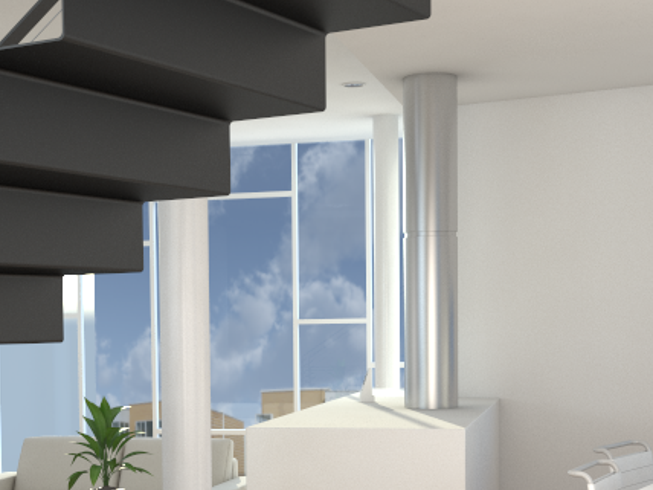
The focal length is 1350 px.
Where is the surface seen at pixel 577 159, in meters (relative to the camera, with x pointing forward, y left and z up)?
(6.21, -1.10, 0.37)

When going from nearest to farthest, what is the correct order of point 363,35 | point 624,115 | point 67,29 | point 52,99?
point 67,29, point 52,99, point 363,35, point 624,115

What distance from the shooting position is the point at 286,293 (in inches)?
362

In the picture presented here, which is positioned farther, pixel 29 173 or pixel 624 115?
pixel 624 115

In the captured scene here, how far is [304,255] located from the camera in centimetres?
918

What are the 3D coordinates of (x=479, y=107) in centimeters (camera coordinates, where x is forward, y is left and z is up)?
(643, -70, 62)

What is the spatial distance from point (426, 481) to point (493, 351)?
1904mm

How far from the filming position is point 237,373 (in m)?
9.22

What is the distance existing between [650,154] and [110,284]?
4484mm

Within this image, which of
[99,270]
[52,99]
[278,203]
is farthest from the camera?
[278,203]

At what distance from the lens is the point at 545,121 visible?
629 cm

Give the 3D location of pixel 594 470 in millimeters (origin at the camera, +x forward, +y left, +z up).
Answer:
(6100, -1194, -1011)

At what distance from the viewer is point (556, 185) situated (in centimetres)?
625

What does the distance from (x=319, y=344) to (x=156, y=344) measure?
1.15 meters

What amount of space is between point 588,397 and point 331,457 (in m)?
1.93

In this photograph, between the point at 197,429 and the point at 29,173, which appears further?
the point at 197,429

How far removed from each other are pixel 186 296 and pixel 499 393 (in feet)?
8.84

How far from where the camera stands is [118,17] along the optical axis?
91.9 inches

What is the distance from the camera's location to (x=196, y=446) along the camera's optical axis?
3949 millimetres

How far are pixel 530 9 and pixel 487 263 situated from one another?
200cm

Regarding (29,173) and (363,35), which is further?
(363,35)

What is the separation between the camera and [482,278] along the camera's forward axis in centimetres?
638

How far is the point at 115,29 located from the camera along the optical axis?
2324 millimetres
